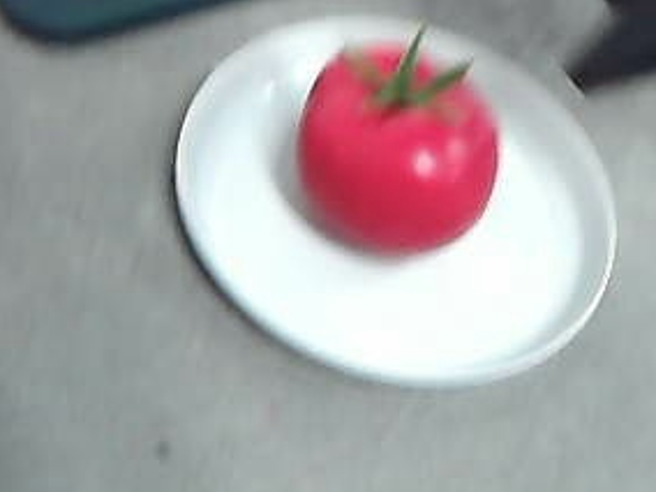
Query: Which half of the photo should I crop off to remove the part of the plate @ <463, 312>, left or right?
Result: Right.
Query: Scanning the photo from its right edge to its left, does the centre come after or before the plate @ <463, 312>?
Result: After.
